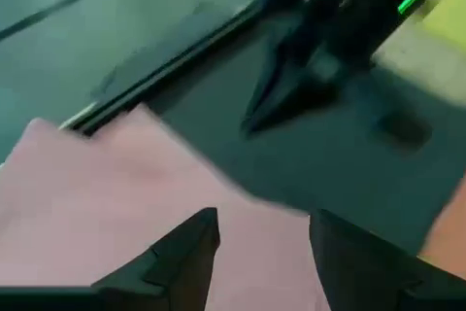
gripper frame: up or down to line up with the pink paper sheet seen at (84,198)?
Down.

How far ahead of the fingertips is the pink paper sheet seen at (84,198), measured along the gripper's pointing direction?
0.180 m.

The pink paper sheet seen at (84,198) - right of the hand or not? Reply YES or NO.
NO.

